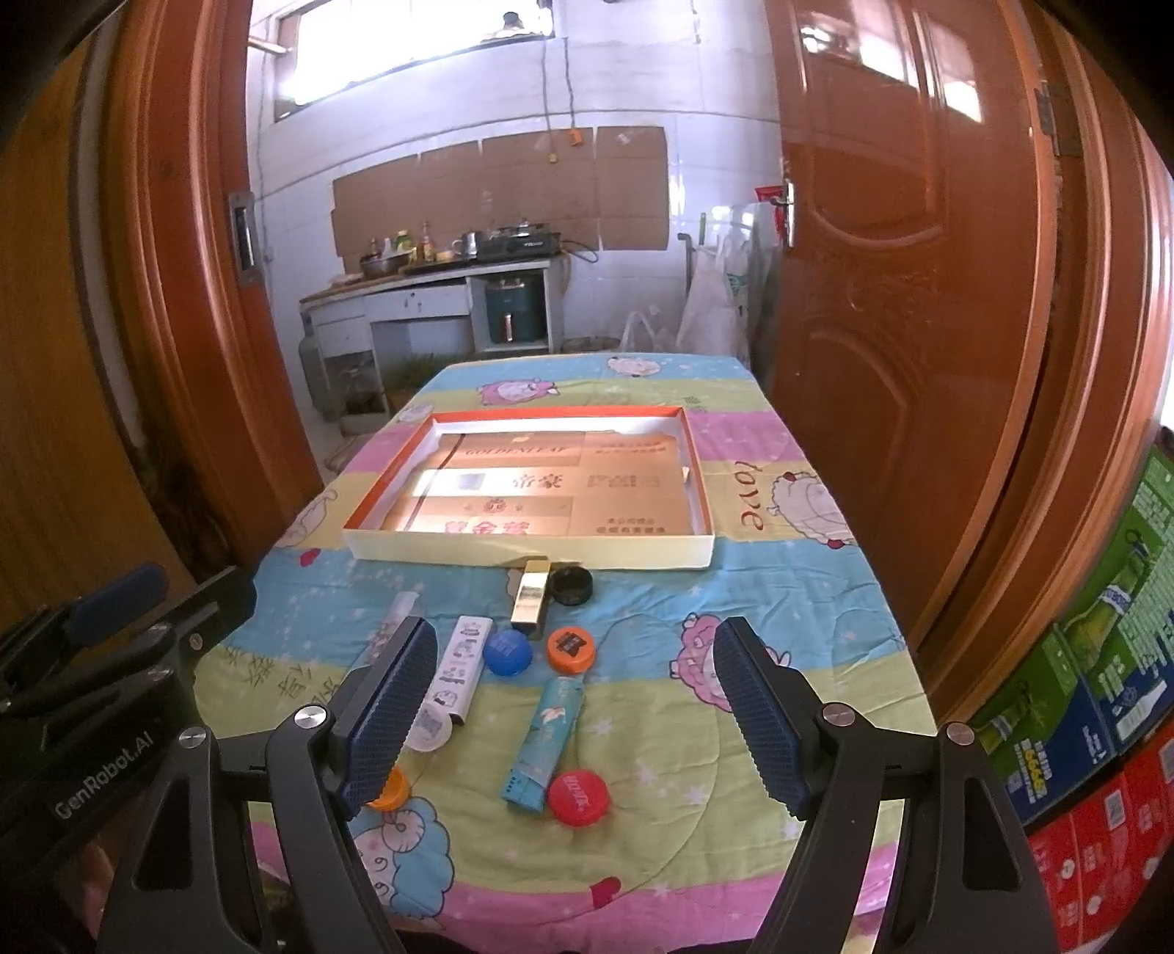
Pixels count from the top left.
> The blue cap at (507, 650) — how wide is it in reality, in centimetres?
3
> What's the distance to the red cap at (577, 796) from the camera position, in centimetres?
19
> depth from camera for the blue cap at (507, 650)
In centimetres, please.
27
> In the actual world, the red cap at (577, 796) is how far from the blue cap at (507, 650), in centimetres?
10
